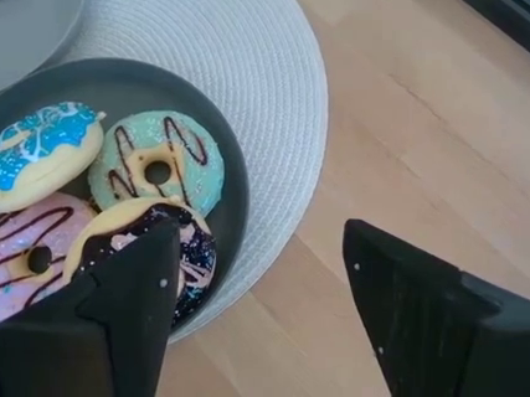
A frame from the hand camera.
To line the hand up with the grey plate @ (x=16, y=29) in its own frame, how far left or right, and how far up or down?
left: 17.6 centimeters / up: 5.3 centimeters

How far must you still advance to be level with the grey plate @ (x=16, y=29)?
23.0 centimeters

